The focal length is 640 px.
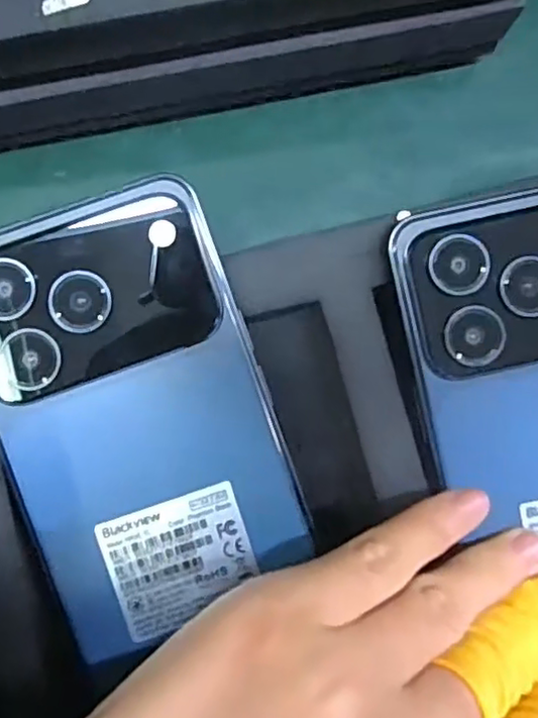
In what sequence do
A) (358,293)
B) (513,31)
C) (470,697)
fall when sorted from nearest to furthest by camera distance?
(470,697) → (358,293) → (513,31)

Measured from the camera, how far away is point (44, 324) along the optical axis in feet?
0.565

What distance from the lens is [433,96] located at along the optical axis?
0.847ft

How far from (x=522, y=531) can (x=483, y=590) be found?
2.4cm

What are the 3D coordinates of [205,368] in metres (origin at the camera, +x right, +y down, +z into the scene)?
(-0.018, 0.002, 0.182)

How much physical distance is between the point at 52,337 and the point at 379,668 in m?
0.111

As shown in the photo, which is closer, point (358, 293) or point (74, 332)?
point (74, 332)

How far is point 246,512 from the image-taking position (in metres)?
0.190

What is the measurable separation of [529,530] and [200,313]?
11.0 cm

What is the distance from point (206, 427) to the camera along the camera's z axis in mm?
186

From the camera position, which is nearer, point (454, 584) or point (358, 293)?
point (454, 584)

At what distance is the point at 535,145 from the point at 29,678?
0.253m

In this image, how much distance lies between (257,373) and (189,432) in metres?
0.026

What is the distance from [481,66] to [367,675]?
0.230 meters

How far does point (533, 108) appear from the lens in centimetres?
25.9

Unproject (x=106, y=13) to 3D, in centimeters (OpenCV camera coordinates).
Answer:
(-5.0, -10.5, 18.2)

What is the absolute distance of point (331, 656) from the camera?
142 millimetres

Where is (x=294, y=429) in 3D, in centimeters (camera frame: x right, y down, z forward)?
(0.7, 2.2, 21.1)

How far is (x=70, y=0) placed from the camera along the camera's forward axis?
180mm

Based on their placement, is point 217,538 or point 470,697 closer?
point 470,697

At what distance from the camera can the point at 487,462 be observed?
19.3 centimetres

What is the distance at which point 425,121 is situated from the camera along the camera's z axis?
25.7 cm

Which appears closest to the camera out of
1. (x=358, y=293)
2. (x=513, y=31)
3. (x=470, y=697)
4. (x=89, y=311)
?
(x=470, y=697)
